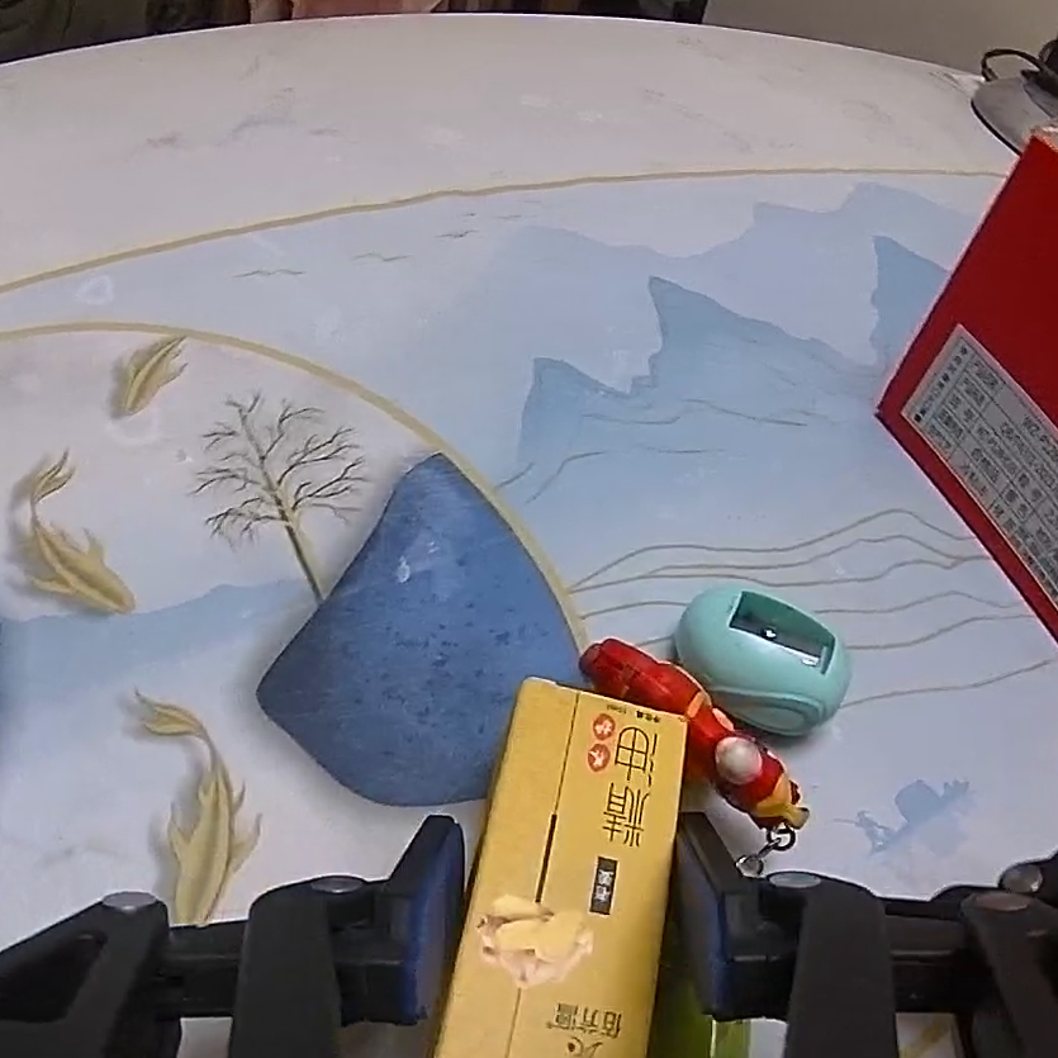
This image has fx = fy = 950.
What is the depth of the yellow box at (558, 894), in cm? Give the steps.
True size ≈ 2.9 cm
Edges: (473, 878), (665, 915)
Size in the image = √((665 - 473)² + (915 - 878)²) = 196 px
Depth = focal length · true size / size in the image = 950 · 2.9 / 196 = 14.1 cm
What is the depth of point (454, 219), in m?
0.305
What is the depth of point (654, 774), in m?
0.153
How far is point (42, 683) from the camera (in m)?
0.176
